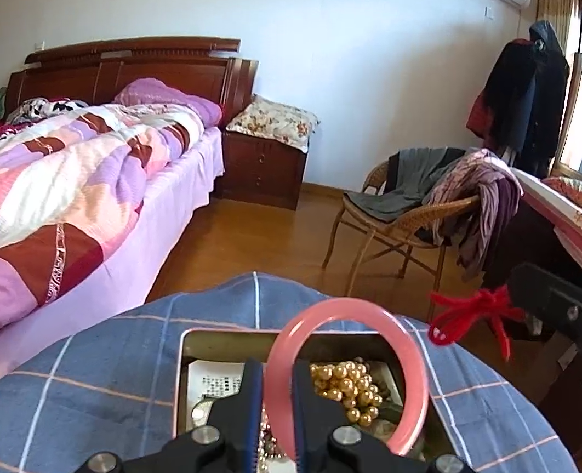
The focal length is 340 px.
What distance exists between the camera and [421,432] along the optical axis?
8.66 inches

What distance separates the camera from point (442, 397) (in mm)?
281

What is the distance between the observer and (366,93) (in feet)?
7.174

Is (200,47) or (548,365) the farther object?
(200,47)

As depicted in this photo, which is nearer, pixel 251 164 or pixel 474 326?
pixel 474 326

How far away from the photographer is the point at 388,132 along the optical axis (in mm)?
2304

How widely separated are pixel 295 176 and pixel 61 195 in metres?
1.560

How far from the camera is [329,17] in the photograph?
1.958 meters

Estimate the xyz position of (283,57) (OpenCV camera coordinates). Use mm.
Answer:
(-40, -1237, 2077)

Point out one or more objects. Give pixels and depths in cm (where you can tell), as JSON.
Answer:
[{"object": "printed card", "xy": [216, 383], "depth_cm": 25.6}, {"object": "open tin", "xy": [225, 334], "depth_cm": 26.3}, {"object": "blue checked cloth", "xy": [77, 405], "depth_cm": 19.7}, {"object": "pink bangle", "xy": [417, 383]}]

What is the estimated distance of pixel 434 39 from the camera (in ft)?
6.556

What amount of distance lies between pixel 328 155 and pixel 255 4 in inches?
48.48

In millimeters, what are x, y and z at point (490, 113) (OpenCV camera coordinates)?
(1314, -859, 1837)

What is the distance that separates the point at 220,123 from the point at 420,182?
4.087 ft

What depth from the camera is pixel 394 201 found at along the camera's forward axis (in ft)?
4.416

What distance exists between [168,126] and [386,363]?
1.332 meters

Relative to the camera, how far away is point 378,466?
0.194ft

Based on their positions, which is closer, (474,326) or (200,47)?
(474,326)
